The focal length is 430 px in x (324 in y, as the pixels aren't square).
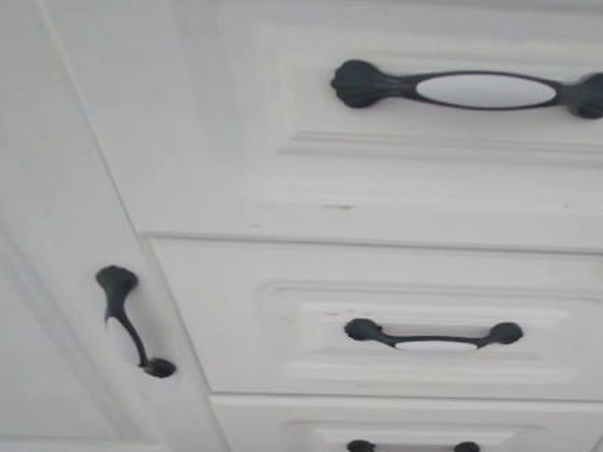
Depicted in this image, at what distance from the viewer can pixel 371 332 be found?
0.315 meters

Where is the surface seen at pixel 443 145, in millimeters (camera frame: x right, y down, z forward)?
(74, -55, 242)

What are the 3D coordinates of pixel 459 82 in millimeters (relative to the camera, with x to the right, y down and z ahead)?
(69, -79, 207)

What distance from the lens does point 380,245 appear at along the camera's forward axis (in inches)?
11.10

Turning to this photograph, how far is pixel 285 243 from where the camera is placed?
29.5cm

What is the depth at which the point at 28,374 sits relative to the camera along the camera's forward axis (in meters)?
0.425

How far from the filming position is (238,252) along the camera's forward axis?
31.2 centimetres

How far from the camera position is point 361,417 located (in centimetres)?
37.9

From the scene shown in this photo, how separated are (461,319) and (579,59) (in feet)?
0.690

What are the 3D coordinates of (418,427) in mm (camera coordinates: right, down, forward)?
(110, 262, 374)

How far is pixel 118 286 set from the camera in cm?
33.8

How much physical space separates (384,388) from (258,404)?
0.128 m

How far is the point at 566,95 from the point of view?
8.11 inches

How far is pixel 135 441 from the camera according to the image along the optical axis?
456mm

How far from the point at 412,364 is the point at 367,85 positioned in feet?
0.860

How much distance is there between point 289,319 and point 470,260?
150 millimetres
